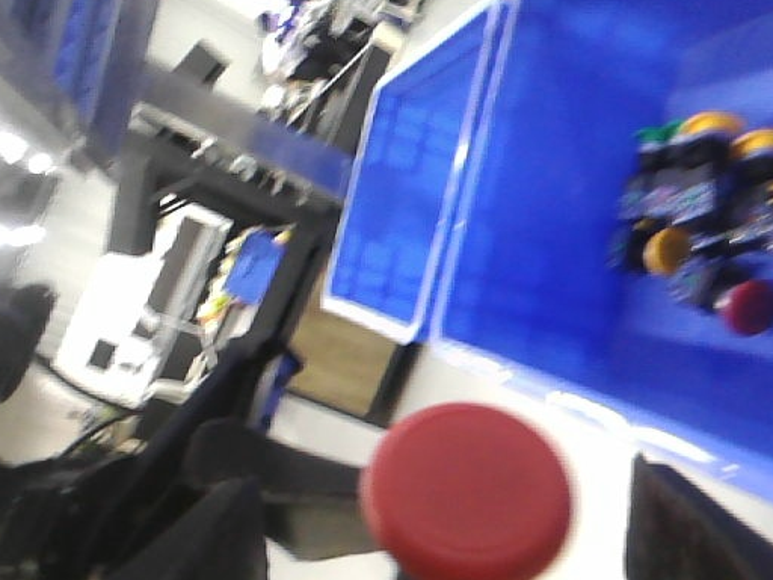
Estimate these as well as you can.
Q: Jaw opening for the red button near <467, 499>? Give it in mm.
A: Roughly 32 mm
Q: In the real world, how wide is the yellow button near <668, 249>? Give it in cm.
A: Roughly 3.4 cm
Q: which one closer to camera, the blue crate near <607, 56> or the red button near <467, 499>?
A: The red button
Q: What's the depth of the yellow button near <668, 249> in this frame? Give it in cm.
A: Roughly 56.5 cm
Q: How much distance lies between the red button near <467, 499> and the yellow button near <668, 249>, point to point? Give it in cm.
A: Roughly 48.8 cm
